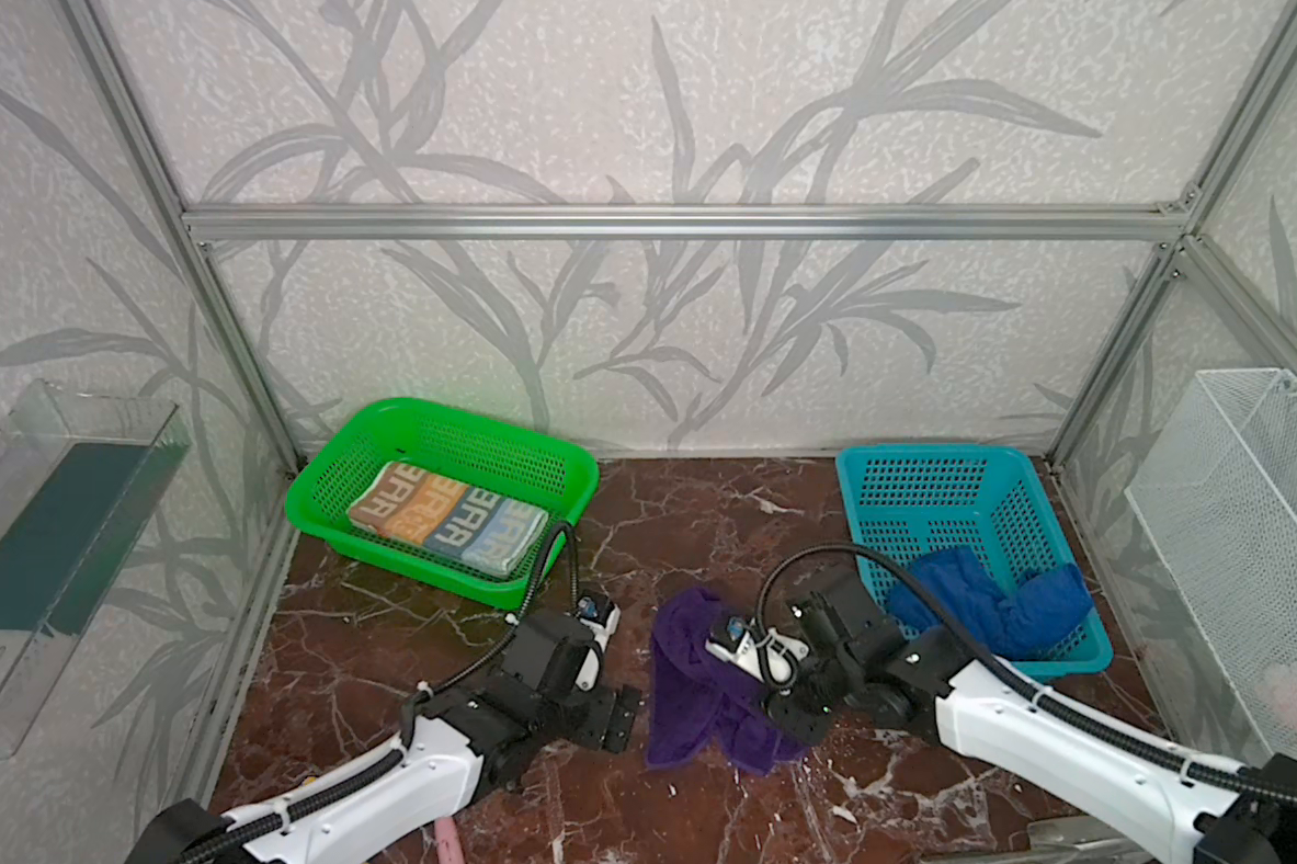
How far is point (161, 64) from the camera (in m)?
0.839
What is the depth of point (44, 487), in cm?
76.0
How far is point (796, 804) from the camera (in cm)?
89.7
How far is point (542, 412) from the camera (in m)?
1.224
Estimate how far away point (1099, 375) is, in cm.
114.5
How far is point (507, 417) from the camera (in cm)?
122.3
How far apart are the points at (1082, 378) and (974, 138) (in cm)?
43.4
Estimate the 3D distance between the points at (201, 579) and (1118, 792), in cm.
102.8
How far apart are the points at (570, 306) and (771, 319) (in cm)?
27.4
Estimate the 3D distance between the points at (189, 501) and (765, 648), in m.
0.759
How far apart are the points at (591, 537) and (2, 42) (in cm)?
79.5
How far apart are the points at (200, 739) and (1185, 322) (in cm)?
133.3
